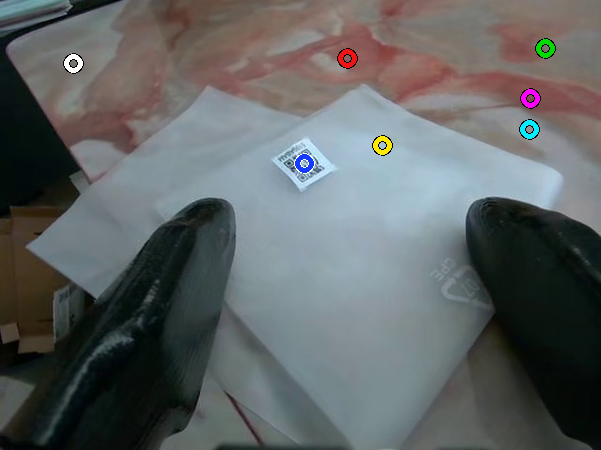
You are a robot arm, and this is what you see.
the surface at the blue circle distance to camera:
12.5 cm
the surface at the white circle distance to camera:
22.6 cm
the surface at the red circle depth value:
19.2 cm
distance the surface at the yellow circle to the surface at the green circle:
10.9 cm
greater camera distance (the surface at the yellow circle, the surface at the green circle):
the surface at the green circle
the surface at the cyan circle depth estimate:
13.6 cm
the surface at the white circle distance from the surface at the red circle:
16.3 cm
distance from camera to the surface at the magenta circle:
14.9 cm
